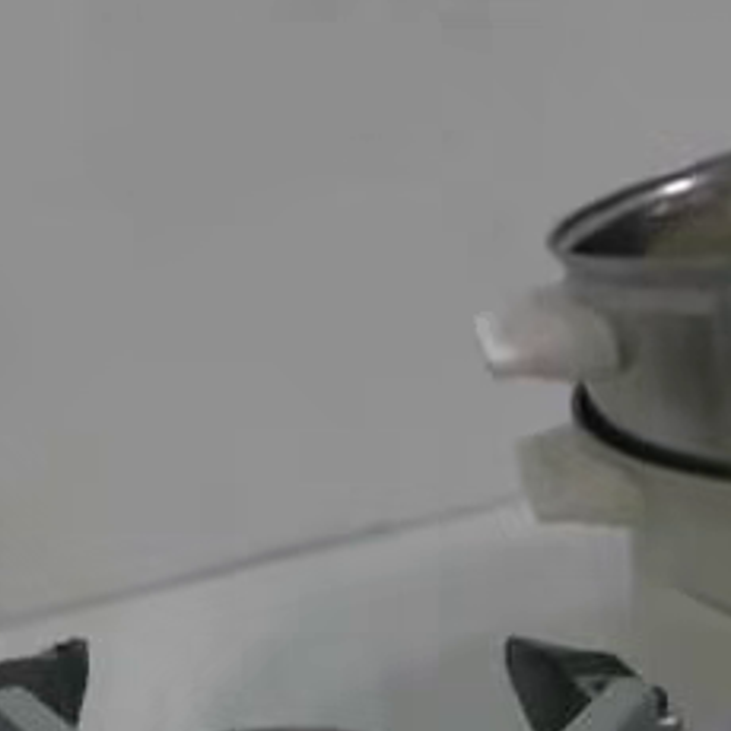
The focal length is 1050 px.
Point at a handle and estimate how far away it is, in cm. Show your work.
Pixel: (548, 341)
Edges: (485, 355), (604, 322)
Apparent size = √((604 - 485)² + (355 - 322)²) = 123 px
Physical size ≈ 4.4 cm
Distance = focal length · physical size / apparent size = 1050 · 4.4 / 123 = 37.6 cm
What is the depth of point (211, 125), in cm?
69.4
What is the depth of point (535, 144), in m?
0.691
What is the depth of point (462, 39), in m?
0.676
